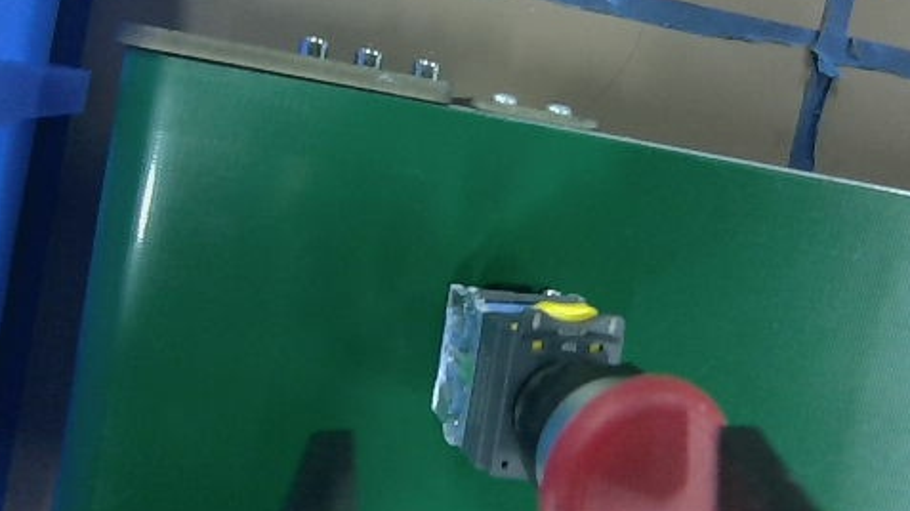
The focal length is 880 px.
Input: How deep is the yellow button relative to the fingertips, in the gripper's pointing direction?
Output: Approximately 3.8cm
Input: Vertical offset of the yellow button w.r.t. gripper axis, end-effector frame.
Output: Up by 1.9cm
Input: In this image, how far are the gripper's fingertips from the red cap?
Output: Approximately 1.9cm
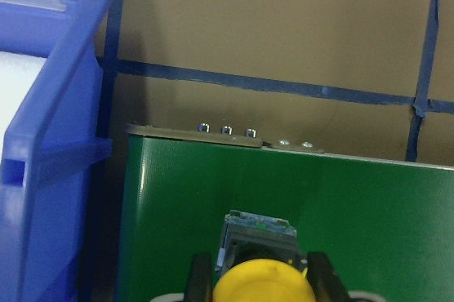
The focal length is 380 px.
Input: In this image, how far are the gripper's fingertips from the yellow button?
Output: Approximately 2.3cm
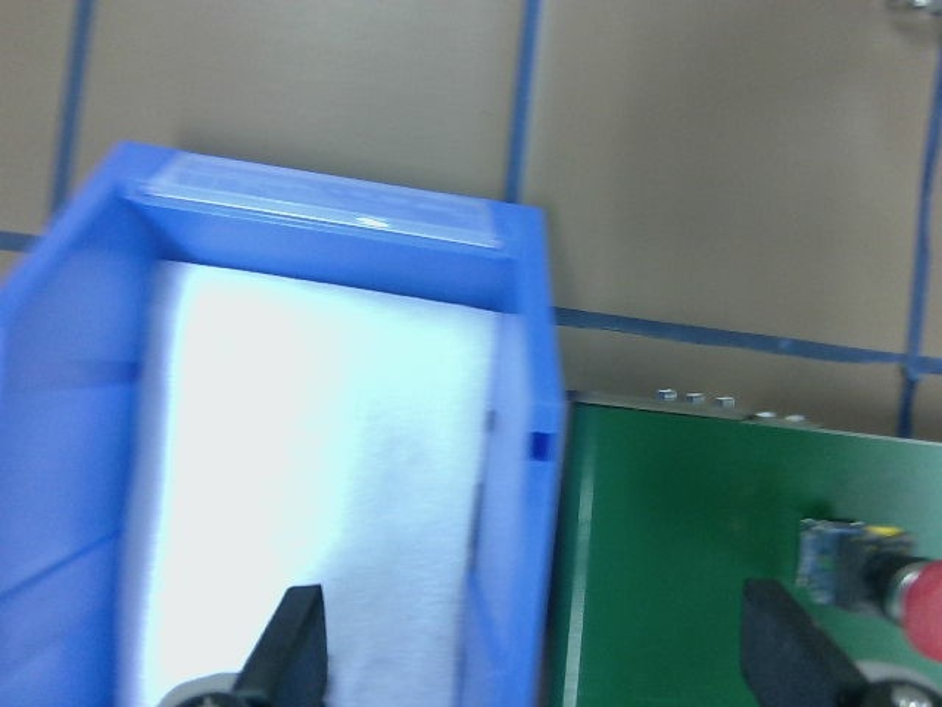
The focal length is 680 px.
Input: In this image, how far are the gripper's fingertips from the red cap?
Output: Approximately 18.4cm
